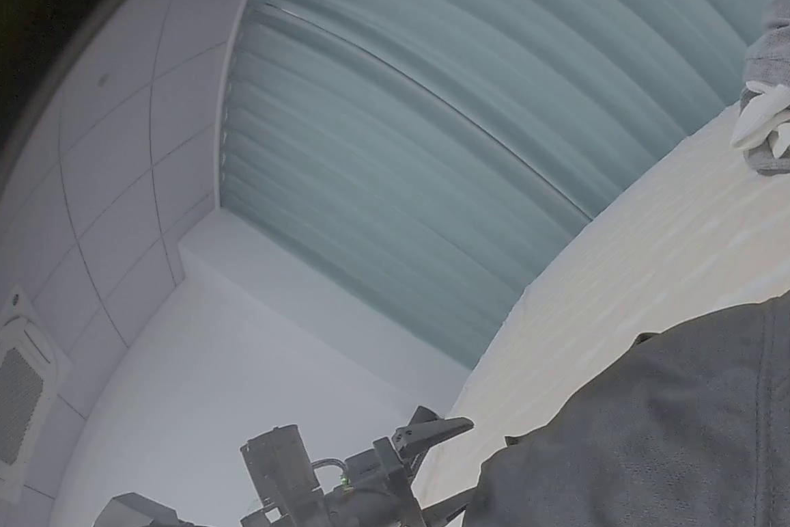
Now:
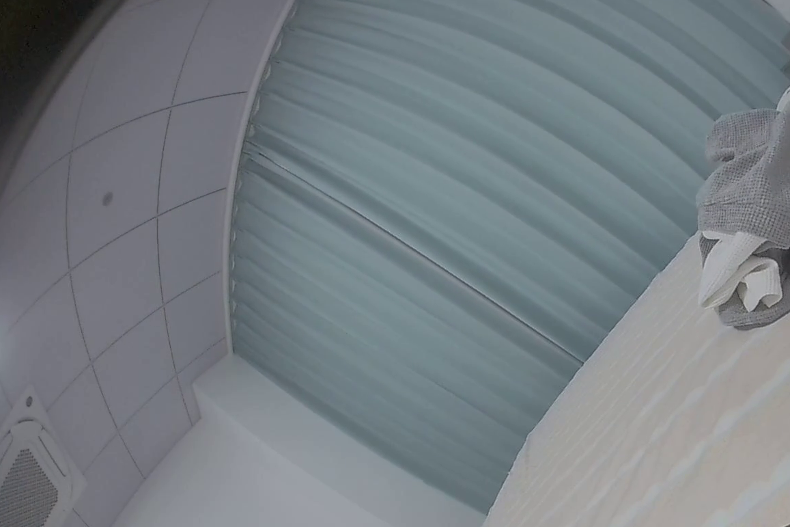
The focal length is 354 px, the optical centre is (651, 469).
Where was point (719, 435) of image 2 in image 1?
[731, 248]
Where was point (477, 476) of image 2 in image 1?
[468, 331]
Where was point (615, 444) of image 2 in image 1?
[626, 271]
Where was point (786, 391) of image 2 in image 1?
out of view
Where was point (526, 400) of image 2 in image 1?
[527, 253]
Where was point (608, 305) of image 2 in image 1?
[628, 166]
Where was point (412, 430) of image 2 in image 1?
[404, 279]
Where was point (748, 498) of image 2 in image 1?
[751, 285]
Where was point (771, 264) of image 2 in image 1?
out of view
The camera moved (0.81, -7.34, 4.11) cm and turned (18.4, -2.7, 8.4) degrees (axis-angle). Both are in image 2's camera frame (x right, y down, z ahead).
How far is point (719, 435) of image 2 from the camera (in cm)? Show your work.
In image 1: (731, 248)
Lens distortion: too large to triangulate
Depth by eye: about 25.7 cm
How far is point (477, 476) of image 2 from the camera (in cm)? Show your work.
In image 1: (468, 331)
Lens distortion: too large to triangulate
Depth by eye: about 234.8 cm
